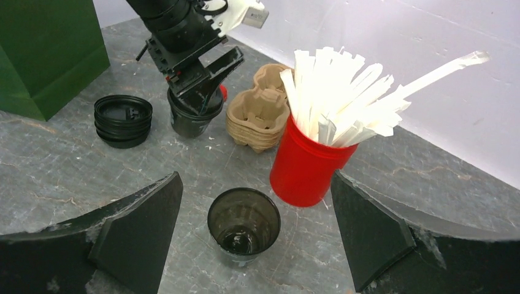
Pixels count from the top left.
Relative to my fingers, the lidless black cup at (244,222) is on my left.
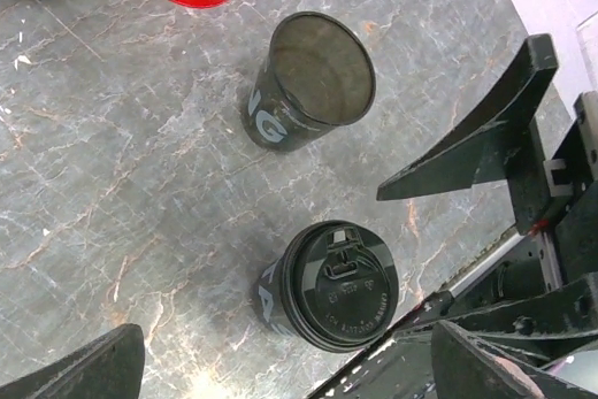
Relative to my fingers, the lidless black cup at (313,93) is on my right.
